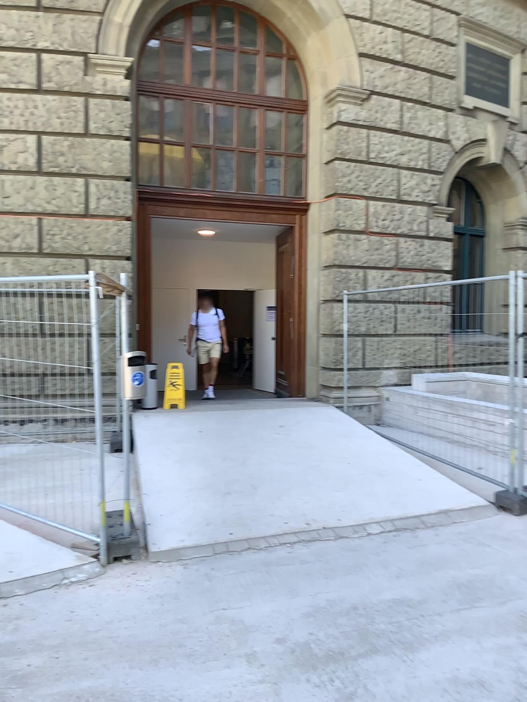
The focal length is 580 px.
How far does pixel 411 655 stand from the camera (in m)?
2.83

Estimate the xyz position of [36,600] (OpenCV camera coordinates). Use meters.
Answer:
(-1.33, 1.51, 3.43)

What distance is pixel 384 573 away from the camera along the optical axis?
3.74m

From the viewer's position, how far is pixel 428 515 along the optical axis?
15.5 ft

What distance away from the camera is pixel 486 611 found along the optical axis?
127 inches

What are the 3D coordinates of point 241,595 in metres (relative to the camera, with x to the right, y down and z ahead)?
(-0.12, 1.50, 3.47)

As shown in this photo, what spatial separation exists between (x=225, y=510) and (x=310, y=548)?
2.79 ft

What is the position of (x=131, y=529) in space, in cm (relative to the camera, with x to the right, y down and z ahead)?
(-92, 131, 412)

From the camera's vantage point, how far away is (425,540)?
169 inches

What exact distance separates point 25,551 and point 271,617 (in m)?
1.86

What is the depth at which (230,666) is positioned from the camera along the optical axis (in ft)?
9.13

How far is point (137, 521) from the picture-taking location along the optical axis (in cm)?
453

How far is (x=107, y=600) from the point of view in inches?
135

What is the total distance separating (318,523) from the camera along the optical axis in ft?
14.8
